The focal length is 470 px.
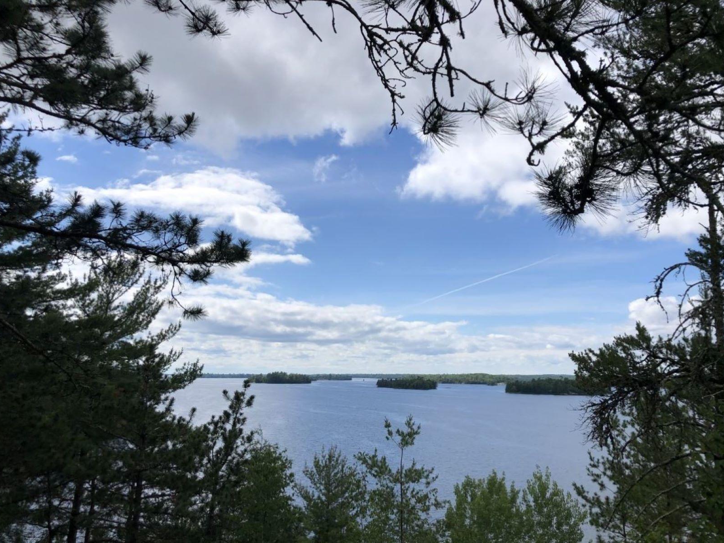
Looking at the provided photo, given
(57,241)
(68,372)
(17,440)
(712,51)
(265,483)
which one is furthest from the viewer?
(265,483)

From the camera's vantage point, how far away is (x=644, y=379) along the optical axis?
465 cm

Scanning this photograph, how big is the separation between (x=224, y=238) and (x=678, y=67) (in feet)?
12.7

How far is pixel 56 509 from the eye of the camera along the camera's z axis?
29.0 feet

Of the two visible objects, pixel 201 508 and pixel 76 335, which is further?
pixel 201 508

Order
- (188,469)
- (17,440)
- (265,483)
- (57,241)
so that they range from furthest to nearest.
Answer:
(265,483), (188,469), (17,440), (57,241)

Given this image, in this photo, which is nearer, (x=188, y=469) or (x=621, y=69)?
(x=621, y=69)

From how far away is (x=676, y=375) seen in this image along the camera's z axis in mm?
4487

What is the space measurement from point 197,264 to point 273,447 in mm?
13504

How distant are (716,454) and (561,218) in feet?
8.31

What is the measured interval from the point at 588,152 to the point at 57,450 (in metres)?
7.99

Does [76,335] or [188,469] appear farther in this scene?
[188,469]

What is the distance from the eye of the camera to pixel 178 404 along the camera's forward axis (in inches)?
3020

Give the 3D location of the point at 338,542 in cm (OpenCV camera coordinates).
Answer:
(-71, 812, 1407)

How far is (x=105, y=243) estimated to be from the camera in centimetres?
417

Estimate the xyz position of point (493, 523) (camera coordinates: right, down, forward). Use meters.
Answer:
(5.49, 10.48, 19.41)

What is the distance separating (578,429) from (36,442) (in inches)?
291

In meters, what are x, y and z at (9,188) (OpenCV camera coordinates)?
(-3.37, -0.79, 4.53)

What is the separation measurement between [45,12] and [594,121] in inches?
185

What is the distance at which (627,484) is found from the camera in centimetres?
891

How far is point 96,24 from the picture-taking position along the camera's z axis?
172 inches

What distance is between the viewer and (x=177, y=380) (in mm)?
12402

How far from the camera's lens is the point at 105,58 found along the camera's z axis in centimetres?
458
